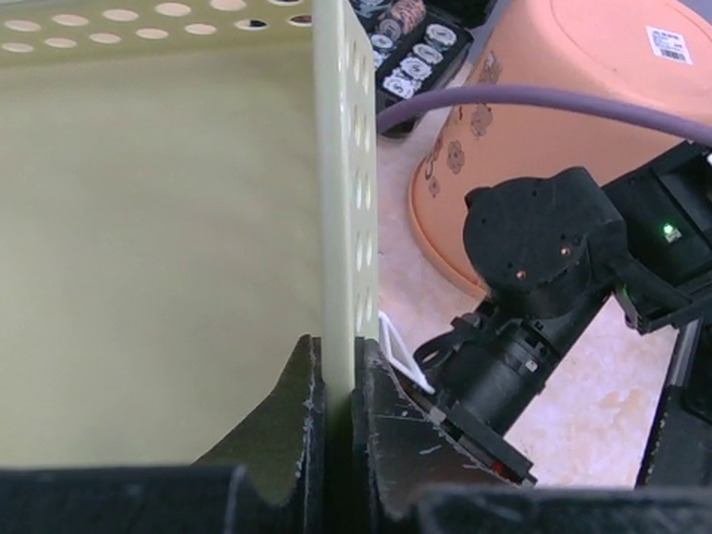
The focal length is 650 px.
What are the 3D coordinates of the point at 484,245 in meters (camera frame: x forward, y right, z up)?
(0.305, 0.060, 0.010)

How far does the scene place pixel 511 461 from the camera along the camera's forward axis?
1.098 ft

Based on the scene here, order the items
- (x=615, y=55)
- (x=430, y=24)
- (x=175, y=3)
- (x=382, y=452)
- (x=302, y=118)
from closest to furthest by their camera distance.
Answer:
(x=382, y=452), (x=175, y=3), (x=302, y=118), (x=615, y=55), (x=430, y=24)

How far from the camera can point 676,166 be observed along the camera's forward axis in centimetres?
34.1

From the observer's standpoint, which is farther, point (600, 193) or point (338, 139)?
point (600, 193)

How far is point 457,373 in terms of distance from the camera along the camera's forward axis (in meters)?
0.351

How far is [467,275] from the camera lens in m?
0.625

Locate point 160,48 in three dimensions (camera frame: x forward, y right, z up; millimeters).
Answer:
(189, -58, 65)

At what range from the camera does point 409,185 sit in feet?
2.288

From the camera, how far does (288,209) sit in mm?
191

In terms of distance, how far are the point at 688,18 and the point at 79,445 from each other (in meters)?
0.579

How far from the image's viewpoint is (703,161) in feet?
1.106

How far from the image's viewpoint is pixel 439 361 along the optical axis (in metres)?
0.360

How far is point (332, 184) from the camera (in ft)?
0.367

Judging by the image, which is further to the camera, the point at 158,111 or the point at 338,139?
the point at 158,111

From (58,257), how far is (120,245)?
22 mm

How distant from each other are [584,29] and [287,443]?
502 millimetres

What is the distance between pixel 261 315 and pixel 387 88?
566mm

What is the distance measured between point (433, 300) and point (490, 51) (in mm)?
232

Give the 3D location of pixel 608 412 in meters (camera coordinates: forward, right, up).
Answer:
(0.599, 0.233, -0.135)

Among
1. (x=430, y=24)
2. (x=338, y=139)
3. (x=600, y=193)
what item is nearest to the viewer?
(x=338, y=139)

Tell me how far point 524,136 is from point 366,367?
44.4cm

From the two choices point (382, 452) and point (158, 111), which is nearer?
point (382, 452)
